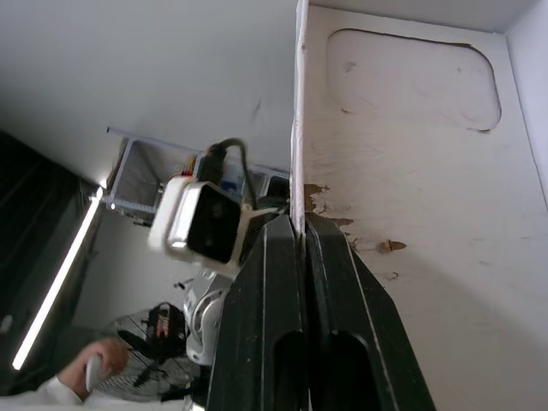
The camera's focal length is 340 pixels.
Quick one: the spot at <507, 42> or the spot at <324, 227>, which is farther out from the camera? spot at <507, 42>
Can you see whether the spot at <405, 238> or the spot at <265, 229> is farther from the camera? spot at <405, 238>
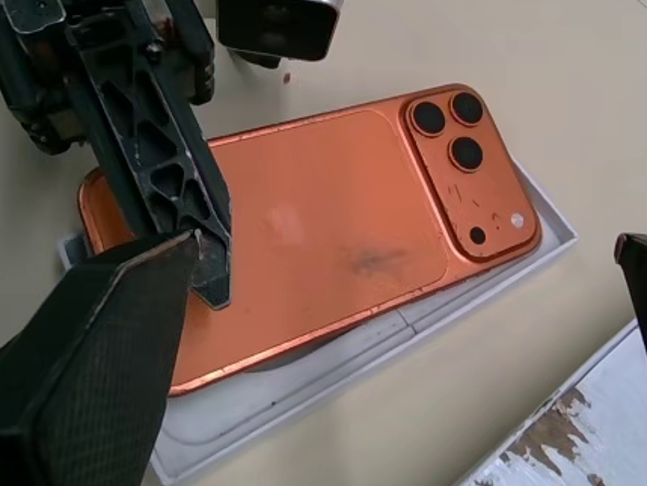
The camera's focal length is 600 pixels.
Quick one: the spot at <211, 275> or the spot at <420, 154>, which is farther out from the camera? spot at <420, 154>
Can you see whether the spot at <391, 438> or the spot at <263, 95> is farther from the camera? spot at <263, 95>
